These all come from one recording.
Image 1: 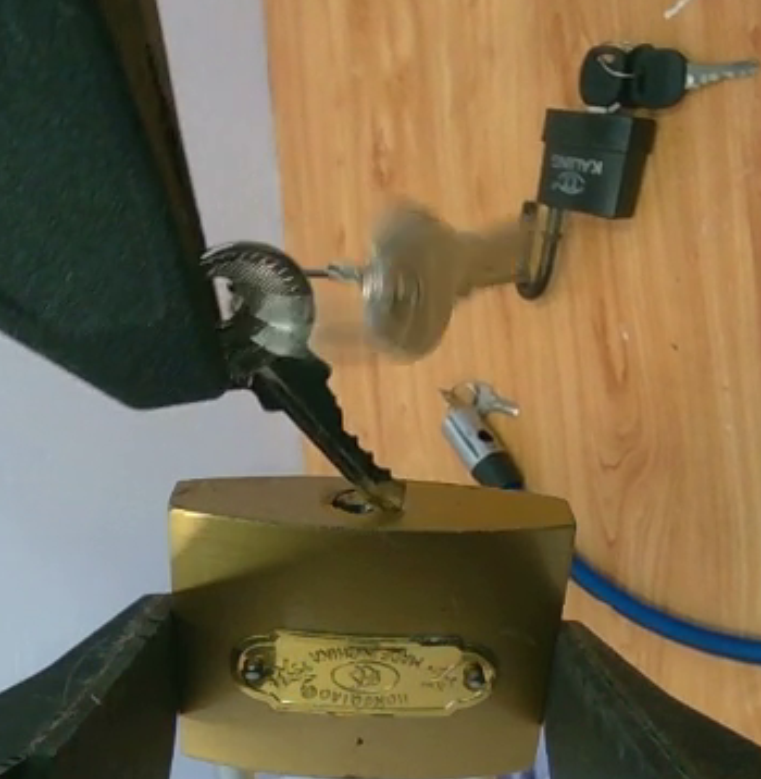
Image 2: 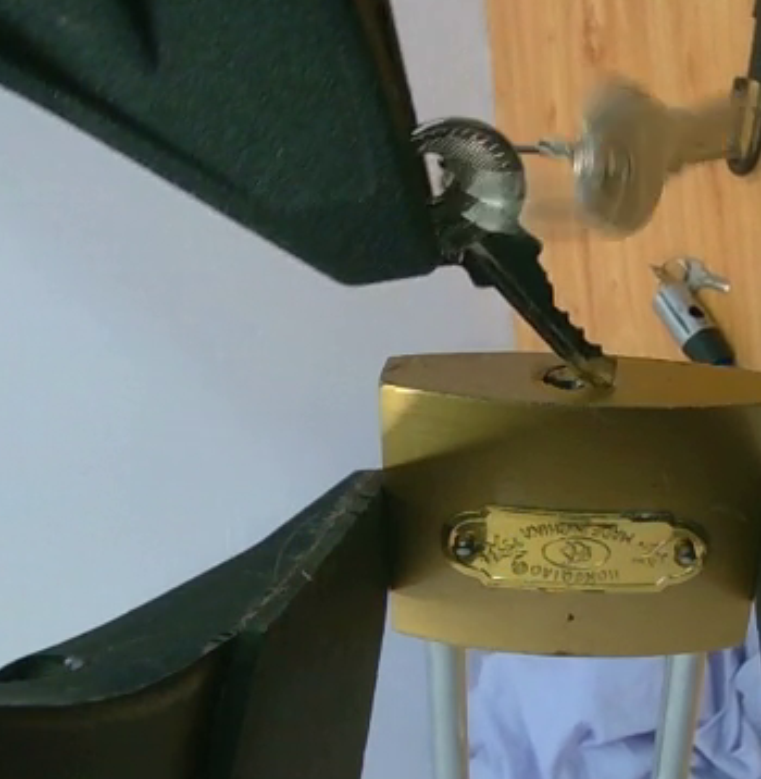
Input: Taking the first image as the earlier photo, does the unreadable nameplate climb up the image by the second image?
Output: yes
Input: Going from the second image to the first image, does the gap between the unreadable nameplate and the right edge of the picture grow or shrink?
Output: grow
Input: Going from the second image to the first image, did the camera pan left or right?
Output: right
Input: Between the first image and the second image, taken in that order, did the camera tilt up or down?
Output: down
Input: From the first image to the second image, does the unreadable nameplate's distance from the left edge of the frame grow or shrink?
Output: grow
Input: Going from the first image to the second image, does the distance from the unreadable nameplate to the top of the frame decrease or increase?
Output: decrease
